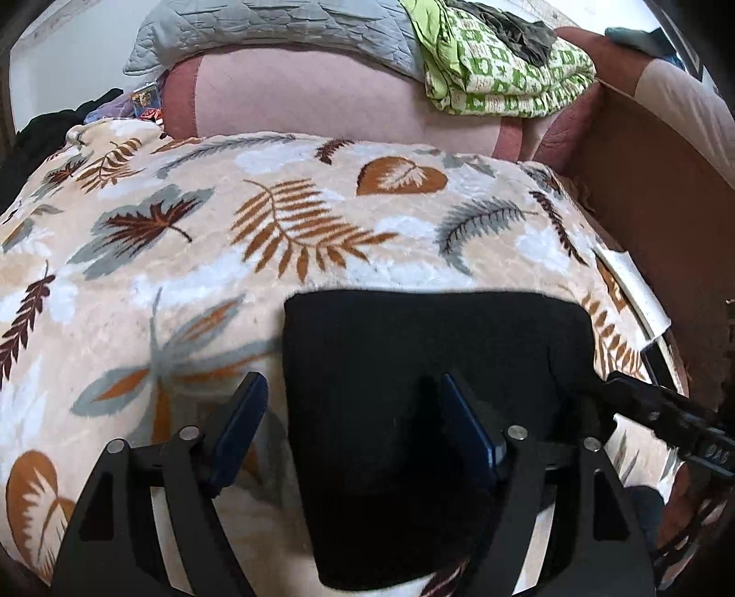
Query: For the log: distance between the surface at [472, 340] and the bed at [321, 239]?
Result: The vector from the surface at [472, 340] to the bed at [321, 239] has a length of 16.0 centimeters.
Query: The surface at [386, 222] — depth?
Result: The z-distance from the camera to the surface at [386, 222] is 28.1 centimeters.
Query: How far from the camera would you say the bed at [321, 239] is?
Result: The range from the camera to the bed at [321, 239] is 24.7 centimeters.
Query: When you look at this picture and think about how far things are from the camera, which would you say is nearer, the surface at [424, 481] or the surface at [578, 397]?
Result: Of the surface at [424, 481] and the surface at [578, 397], the camera is closer to the surface at [424, 481].
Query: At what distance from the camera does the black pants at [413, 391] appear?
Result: The black pants at [413, 391] has a depth from the camera of 12.1 centimeters.
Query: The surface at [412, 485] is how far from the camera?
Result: Along the camera's viewing axis, the surface at [412, 485] is 9.9 centimeters out.
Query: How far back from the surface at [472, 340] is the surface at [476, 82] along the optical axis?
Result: Along the optical axis, the surface at [476, 82] is offset behind the surface at [472, 340] by 19.8 centimeters.
